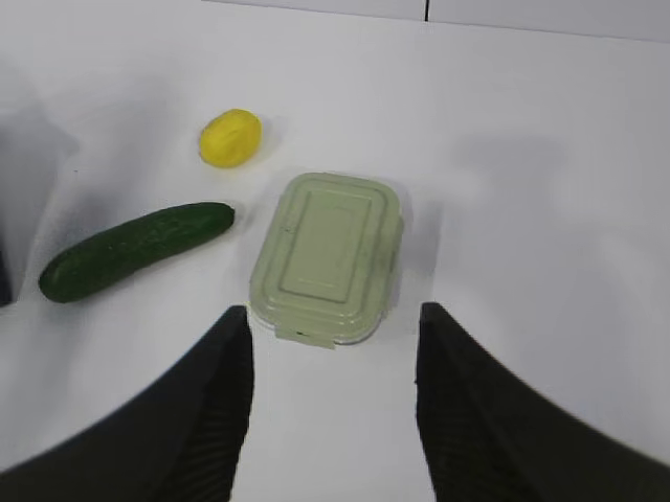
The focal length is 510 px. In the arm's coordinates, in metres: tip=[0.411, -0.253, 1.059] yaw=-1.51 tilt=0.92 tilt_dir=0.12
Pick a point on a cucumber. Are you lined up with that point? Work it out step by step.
Cucumber: at (127, 248)
Going straight down, the gripper lands at: (353, 456)
Offset right in the image: about -0.187 m
Offset up in the image: about 0.164 m
Image right, in the arm's axes = (cos(yaw), sin(yaw)) = (cos(-1.51), sin(-1.51)) = (0.061, -0.998)
Image up, in the arm's axes = (-sin(yaw), cos(yaw)) = (0.998, 0.061)
Move = offset right * image right + offset up * image up = -0.187 * (0.061, -0.998) + 0.164 * (0.998, 0.061) = (0.152, 0.197) m
Target = tip + move = (0.411, -0.253) + (0.152, 0.197) = (0.563, -0.056) m
Length of the move = sqrt(0.152^2 + 0.197^2) = 0.249 m
Lined up (within 0.02 m)? 0.249 >= 0.02, so no
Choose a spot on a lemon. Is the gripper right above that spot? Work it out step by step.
Lemon: at (231, 138)
Going straight down, the gripper lands at: (353, 456)
Offset right in the image: about -0.109 m
Offset up in the image: about 0.280 m
Image right, in the arm's axes = (cos(yaw), sin(yaw)) = (cos(-1.51), sin(-1.51)) = (0.061, -0.998)
Image up, in the arm's axes = (-sin(yaw), cos(yaw)) = (0.998, 0.061)
Move = offset right * image right + offset up * image up = -0.109 * (0.061, -0.998) + 0.280 * (0.998, 0.061) = (0.273, 0.126) m
Target = tip + move = (0.411, -0.253) + (0.273, 0.126) = (0.684, -0.127) m
Length of the move = sqrt(0.273^2 + 0.126^2) = 0.301 m
Lined up (within 0.02 m)? 0.301 >= 0.02, so no
